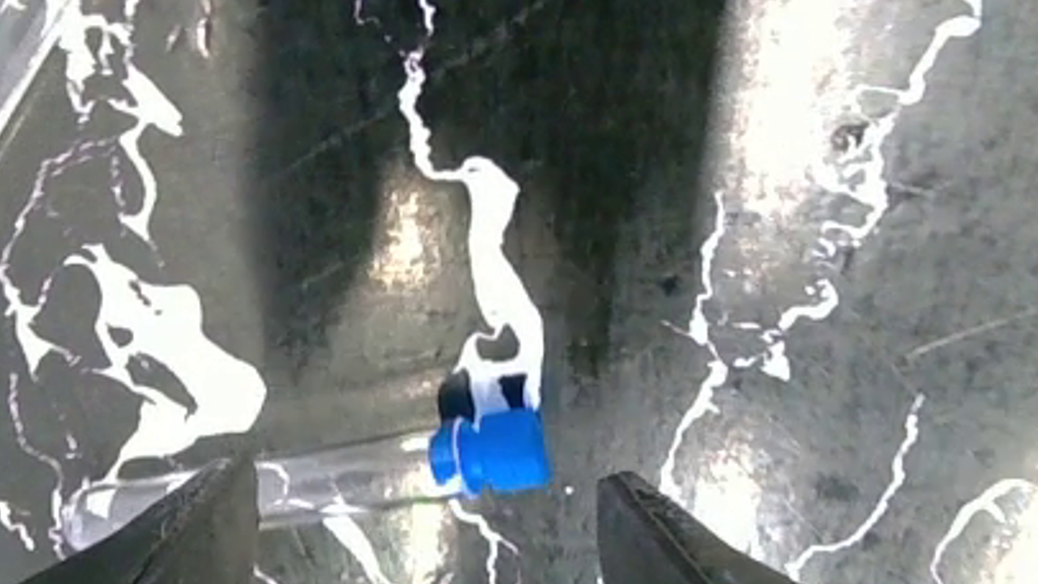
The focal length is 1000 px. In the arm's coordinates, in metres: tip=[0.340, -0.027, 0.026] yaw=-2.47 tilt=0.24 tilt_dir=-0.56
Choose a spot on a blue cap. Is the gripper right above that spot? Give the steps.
Blue cap: pixel (501, 454)
Where the gripper would land: (436, 450)
Gap right in the picture ~ 0.010 m
Gap up in the picture ~ 0.003 m
Picture right, in the arm's axes = (cos(yaw), sin(yaw)) = (cos(-2.47), sin(-2.47)) = (-0.783, -0.622)
Picture up, in the arm's axes = (-sin(yaw), cos(yaw)) = (0.622, -0.783)
Move = gap right * picture right + gap up * picture up = 0.010 * (-0.783, -0.622) + 0.003 * (0.622, -0.783) = (-0.006, -0.009) m
New position = tip + move = (0.340, -0.027) + (-0.006, -0.009) = (0.334, -0.036) m
Distance to move = sqrt((-0.006)**2 + (-0.009)**2) = 0.011 m
Lined up (within 0.02 m)? 0.011 < 0.02, so yes
